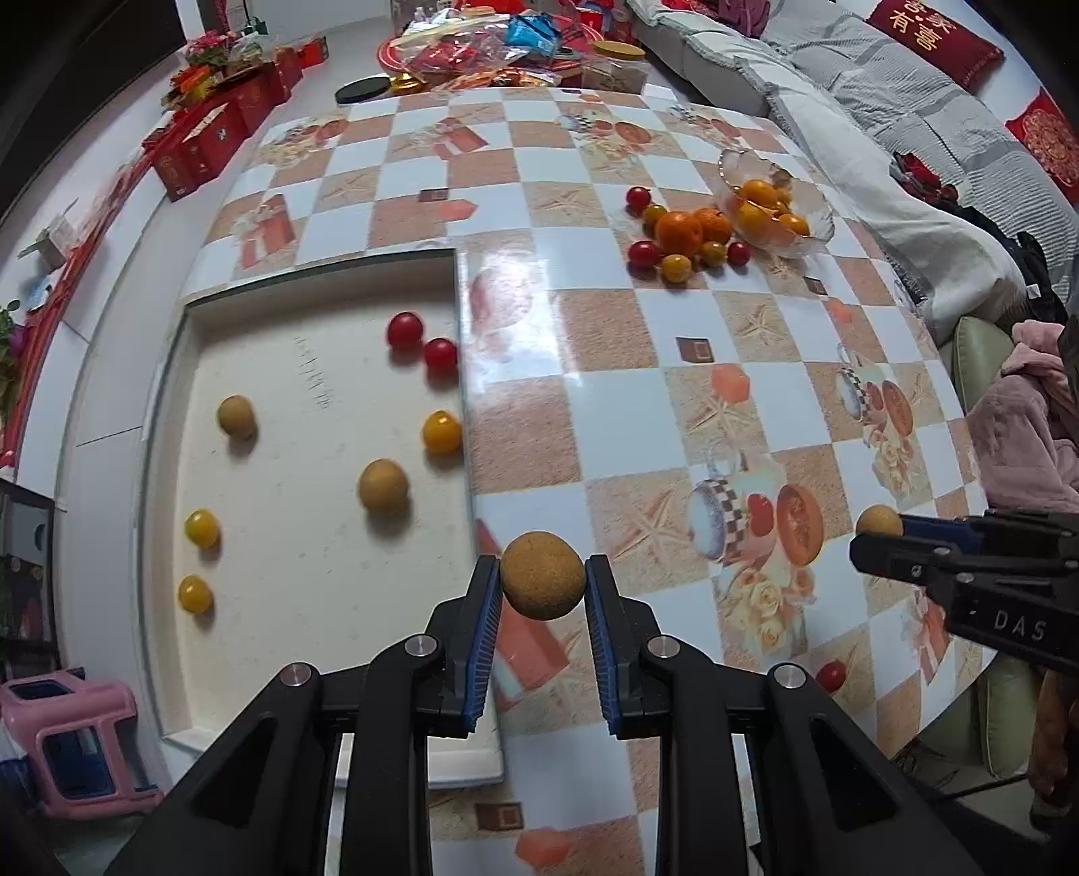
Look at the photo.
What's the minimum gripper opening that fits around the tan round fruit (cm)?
about 2.3 cm

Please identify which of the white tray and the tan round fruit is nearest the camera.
the tan round fruit

